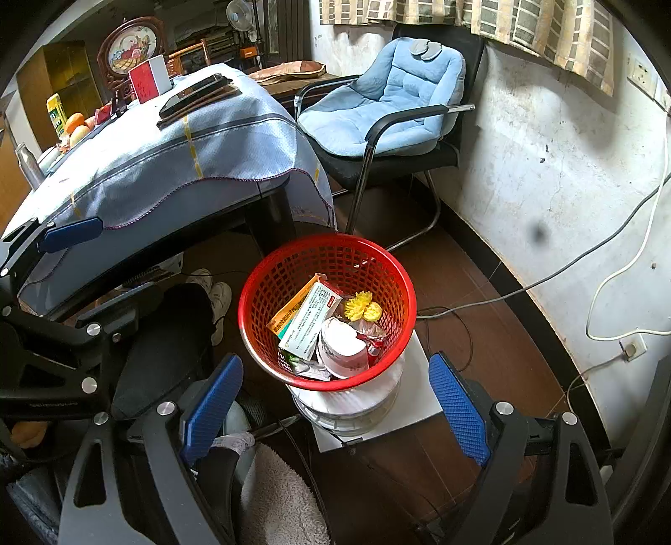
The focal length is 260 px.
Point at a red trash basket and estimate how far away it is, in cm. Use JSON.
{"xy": [355, 263], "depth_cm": 36.6}
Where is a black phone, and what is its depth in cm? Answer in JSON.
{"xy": [215, 82], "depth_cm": 16.9}
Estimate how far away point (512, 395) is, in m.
0.691
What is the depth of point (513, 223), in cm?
72.6
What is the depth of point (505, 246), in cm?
80.4
